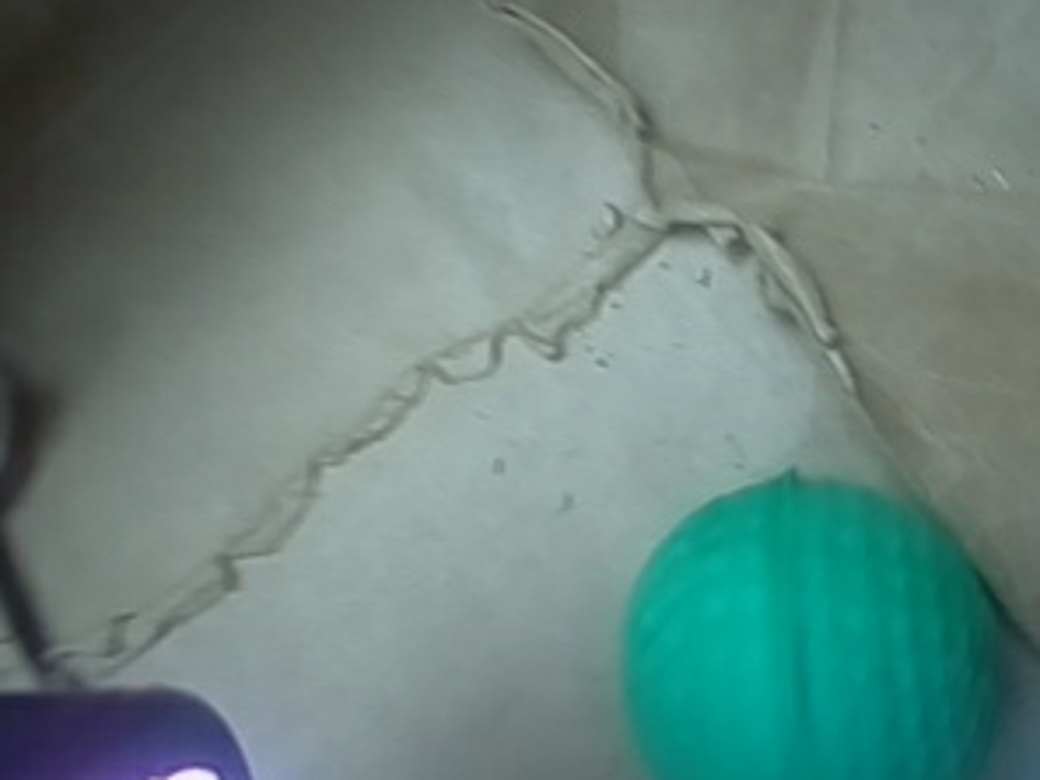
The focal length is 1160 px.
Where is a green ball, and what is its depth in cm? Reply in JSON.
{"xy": [810, 673], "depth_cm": 12.4}
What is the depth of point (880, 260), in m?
0.148
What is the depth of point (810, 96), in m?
0.153
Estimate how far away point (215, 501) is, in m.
0.157
